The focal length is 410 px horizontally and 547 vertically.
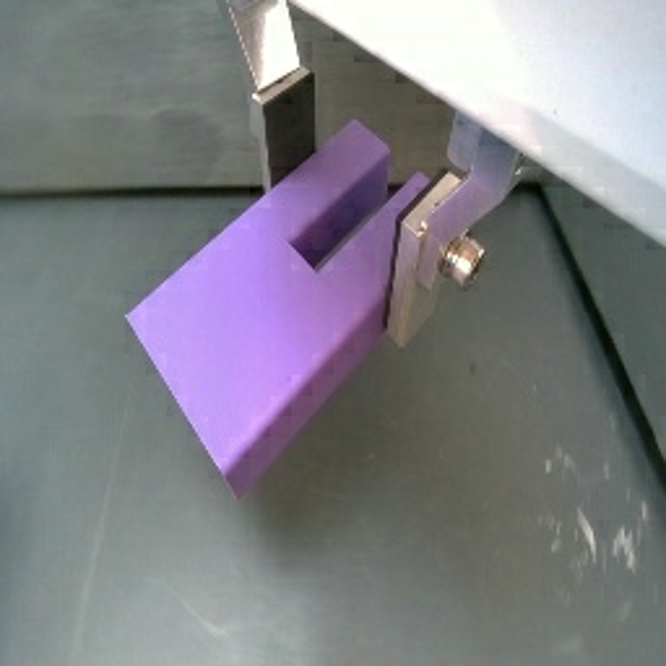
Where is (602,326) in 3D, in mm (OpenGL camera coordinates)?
(157, 3, -227)

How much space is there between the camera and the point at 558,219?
259 millimetres

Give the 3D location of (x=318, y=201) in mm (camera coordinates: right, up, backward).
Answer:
(-2, 33, -137)

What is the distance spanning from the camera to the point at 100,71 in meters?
0.257

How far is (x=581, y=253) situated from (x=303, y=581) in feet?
0.690

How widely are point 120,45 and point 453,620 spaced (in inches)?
11.85

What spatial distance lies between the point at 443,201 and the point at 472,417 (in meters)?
0.120

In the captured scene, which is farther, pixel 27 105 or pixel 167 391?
pixel 27 105

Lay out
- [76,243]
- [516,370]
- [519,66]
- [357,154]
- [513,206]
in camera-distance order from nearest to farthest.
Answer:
[519,66] → [357,154] → [516,370] → [76,243] → [513,206]

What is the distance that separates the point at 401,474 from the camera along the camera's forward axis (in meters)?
0.184

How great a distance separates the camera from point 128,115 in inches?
10.29

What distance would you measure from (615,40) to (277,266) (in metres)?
0.091

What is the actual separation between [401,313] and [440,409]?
94 millimetres

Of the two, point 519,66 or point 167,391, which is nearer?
point 519,66

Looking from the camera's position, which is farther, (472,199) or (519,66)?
(472,199)

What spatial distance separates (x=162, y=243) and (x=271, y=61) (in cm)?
15.7

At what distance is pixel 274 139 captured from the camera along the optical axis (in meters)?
0.134

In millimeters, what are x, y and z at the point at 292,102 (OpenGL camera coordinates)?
(-11, 56, -131)

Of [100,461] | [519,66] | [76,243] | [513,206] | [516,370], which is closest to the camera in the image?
[519,66]

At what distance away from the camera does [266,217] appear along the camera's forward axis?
13.4 cm

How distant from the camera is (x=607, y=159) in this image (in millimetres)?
57

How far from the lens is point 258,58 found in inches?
4.79

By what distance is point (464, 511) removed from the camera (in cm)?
17.7
